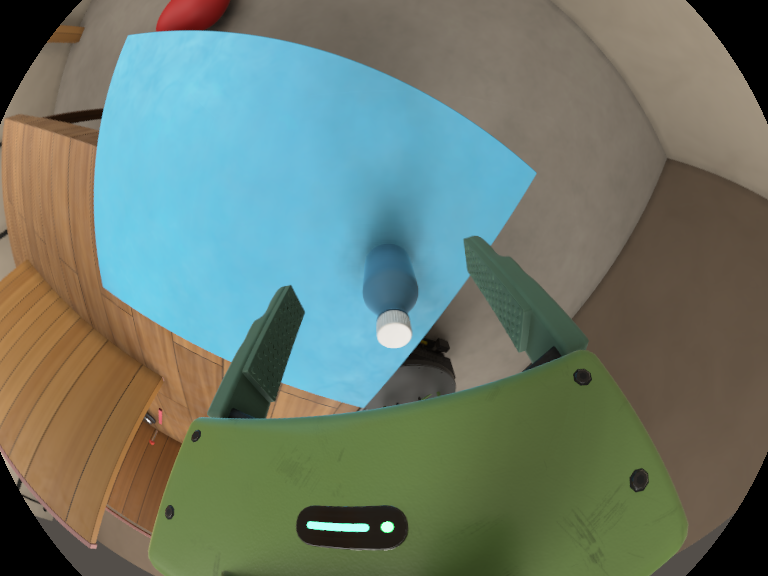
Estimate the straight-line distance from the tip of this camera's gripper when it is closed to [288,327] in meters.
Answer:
0.06

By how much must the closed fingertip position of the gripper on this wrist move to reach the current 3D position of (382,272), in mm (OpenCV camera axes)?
(2, -8, 85)

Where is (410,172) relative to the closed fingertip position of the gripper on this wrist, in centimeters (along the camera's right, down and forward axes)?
(3.2, -11.8, 10.3)

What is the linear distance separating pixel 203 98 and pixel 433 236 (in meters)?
0.33

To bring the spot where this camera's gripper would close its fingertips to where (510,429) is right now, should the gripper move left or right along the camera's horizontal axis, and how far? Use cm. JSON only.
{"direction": "right", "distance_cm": 2.5}

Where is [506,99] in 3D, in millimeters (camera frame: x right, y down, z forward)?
(488, -751, 721)

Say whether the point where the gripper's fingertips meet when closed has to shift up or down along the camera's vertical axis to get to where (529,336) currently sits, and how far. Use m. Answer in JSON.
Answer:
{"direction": "down", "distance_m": 0.024}

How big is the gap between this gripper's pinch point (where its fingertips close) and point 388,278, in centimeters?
8.1

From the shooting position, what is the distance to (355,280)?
1.037 ft

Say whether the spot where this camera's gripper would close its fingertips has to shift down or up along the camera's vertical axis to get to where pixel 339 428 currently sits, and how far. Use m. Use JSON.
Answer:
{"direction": "down", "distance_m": 0.034}

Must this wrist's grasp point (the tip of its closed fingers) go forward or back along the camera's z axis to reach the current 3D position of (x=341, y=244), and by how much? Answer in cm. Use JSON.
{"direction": "forward", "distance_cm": 14.4}

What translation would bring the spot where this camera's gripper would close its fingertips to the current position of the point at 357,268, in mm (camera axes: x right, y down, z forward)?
(-29, -18, 161)

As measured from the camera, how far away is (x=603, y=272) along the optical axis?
1145 mm

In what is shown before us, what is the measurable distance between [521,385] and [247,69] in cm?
34.1

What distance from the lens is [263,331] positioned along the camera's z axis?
10.9 centimetres

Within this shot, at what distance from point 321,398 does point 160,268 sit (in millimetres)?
391

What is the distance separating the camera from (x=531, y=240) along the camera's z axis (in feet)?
3.43

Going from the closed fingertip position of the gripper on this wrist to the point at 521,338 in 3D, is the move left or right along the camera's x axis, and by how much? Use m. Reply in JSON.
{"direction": "right", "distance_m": 0.054}

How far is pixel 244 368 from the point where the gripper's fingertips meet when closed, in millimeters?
88

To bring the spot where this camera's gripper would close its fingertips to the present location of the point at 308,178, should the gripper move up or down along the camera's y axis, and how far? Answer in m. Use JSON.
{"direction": "up", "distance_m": 0.113}
